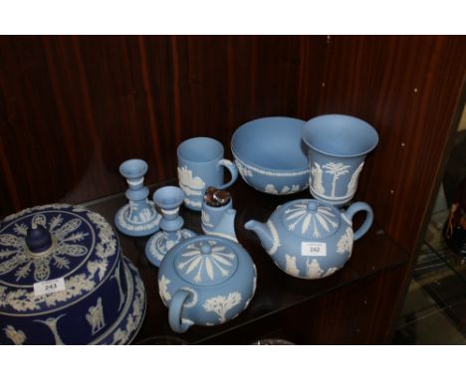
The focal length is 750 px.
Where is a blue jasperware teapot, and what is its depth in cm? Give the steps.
Pixel: (311, 236)
Opposite edges: (261, 242), (368, 228)
Size in pixels = √((368 - 261)² + (242 - 228)²) = 108 px
Physical size ≈ 15.4 cm
Distance from the camera = focal length × physical size / size in pixels = 750 × 15.4 / 108 = 106.9 cm
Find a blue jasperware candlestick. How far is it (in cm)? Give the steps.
Pixel: (167, 224)
Opposite edges: (158, 266), (174, 186)
Size in pixels = √((174 - 158)² + (266 - 186)²) = 82 px
Physical size ≈ 12.4 cm
Distance from the camera = focal length × physical size / size in pixels = 750 × 12.4 / 82 = 113.4 cm
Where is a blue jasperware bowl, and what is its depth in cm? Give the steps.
Pixel: (272, 154)
Opposite edges: (247, 122), (299, 190)
Size in pixels = √((299 - 247)² + (190 - 122)²) = 86 px
Physical size ≈ 14.3 cm
Distance from the camera = focal length × physical size / size in pixels = 750 × 14.3 / 86 = 124.7 cm
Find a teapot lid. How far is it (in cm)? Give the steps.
Pixel: (205, 260)
Opposite edges: (173, 261), (237, 258)
Size in pixels = √((237 - 173)² + (261 - 258)²) = 64 px
Physical size ≈ 8.7 cm
Distance from the camera = focal length × physical size / size in pixels = 750 × 8.7 / 64 = 102.0 cm
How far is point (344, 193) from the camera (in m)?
1.127
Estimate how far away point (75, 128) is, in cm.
115.4
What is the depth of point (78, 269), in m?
0.970
